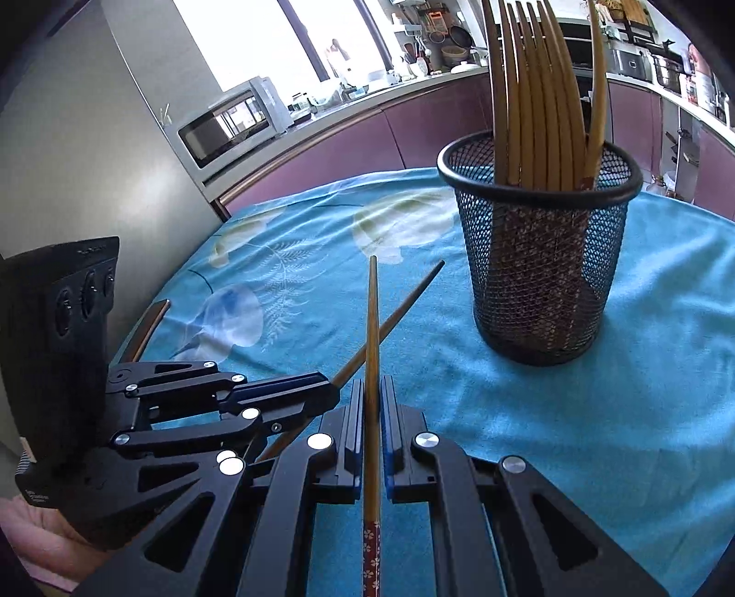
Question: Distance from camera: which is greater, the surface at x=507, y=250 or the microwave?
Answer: The microwave

